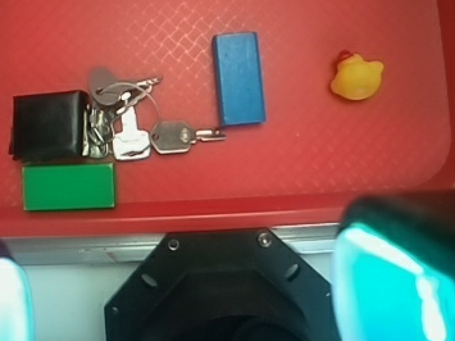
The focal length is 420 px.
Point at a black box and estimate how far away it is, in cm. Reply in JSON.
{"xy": [50, 123], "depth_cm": 27.5}
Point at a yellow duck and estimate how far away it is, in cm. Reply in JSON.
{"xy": [359, 74], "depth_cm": 27.8}
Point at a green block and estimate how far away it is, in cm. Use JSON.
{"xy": [67, 186], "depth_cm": 27.8}
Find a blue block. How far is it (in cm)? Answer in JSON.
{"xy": [239, 77], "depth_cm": 28.5}
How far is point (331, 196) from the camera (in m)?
0.289
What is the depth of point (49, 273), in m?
0.287
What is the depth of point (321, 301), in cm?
26.2
